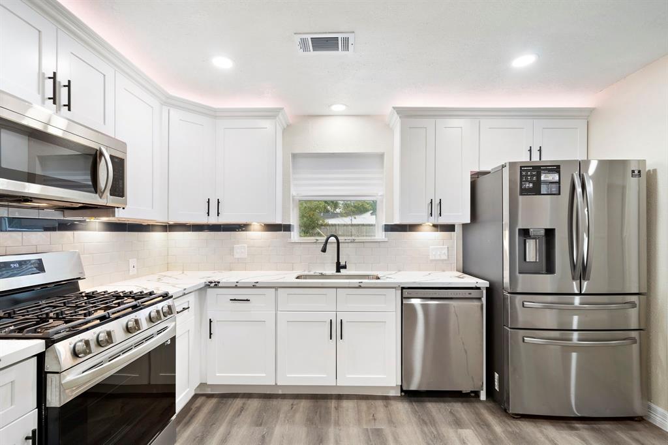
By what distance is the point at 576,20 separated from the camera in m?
1.88

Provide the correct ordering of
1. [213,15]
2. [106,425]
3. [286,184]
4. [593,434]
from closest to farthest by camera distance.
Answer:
[106,425], [213,15], [593,434], [286,184]

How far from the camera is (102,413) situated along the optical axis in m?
1.44

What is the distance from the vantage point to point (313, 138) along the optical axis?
3.40 metres

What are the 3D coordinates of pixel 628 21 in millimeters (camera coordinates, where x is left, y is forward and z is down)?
(-1703, 1897, -1164)

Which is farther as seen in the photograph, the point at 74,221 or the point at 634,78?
the point at 634,78

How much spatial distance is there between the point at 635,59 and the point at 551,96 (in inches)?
25.6

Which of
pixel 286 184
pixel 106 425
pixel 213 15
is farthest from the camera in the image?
pixel 286 184

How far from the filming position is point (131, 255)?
272 cm

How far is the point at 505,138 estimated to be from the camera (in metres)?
3.00

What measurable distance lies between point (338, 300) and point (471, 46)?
6.71 ft

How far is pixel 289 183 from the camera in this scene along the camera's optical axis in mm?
3402

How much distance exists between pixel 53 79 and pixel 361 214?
260cm

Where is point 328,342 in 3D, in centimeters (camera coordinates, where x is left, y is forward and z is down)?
(4, 266, 97)

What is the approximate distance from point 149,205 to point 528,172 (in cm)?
283

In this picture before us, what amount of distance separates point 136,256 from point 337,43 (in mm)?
2329

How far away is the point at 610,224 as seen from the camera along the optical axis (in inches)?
91.9

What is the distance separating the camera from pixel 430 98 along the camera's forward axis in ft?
9.79

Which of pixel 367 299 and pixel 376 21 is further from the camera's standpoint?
pixel 367 299

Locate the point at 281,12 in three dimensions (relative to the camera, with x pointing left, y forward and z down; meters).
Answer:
(0.29, 1.81, -1.16)

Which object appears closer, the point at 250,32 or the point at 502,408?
the point at 250,32

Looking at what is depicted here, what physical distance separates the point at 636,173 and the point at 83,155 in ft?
11.3

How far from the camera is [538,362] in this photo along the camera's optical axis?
2.37 meters
